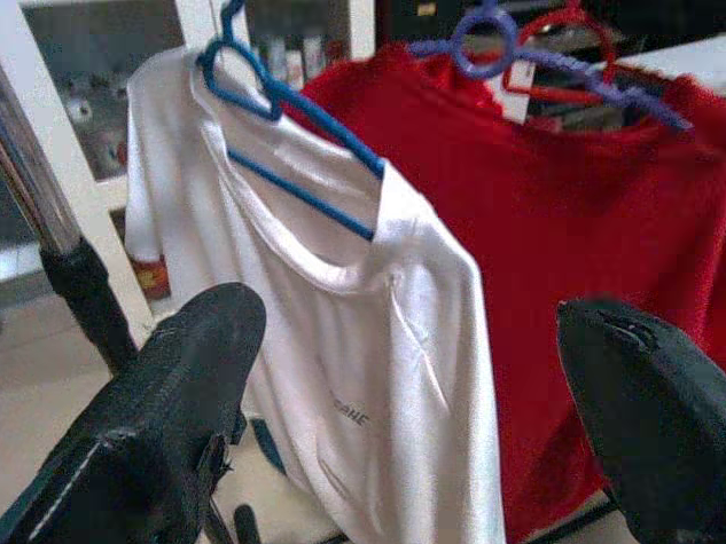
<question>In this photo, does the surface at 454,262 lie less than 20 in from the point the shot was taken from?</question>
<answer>Yes.</answer>
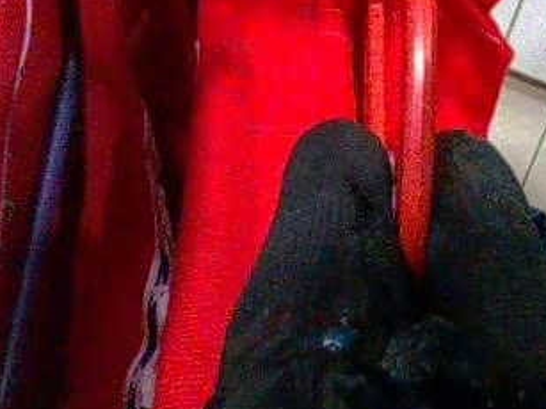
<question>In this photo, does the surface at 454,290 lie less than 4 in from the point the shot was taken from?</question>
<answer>Yes.</answer>
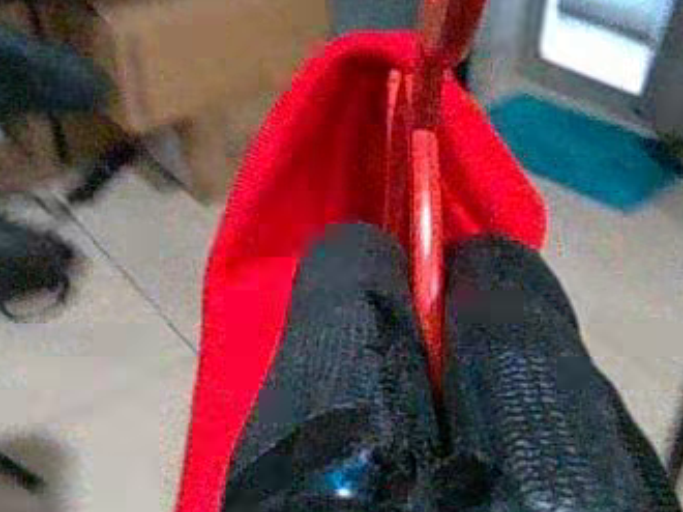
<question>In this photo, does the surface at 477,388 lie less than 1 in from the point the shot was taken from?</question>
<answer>No.</answer>
